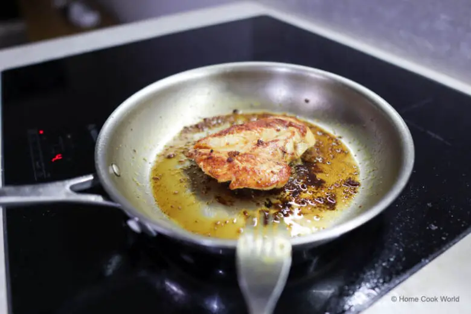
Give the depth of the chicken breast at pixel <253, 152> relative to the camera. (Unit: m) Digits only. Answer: 0.581
